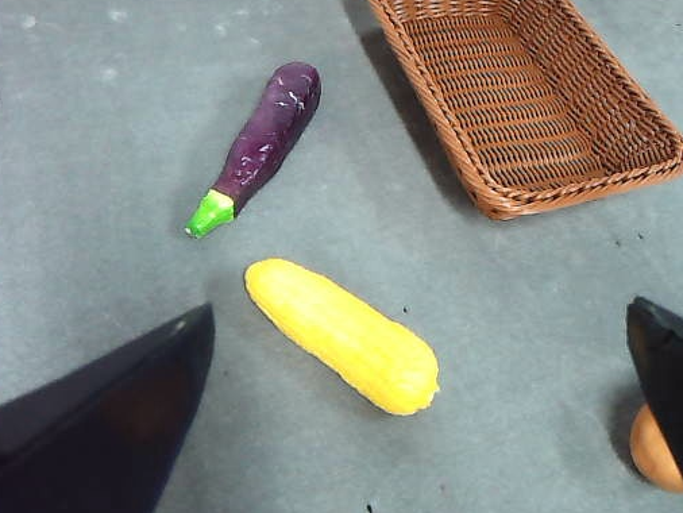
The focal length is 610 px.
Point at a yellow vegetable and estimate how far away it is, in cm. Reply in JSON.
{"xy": [384, 361], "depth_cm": 34.1}
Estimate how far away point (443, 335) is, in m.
0.407
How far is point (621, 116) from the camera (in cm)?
52.6
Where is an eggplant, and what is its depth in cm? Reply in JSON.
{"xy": [285, 108], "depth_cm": 44.9}
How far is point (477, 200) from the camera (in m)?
0.454
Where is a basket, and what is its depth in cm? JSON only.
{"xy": [540, 118], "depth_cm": 55.5}
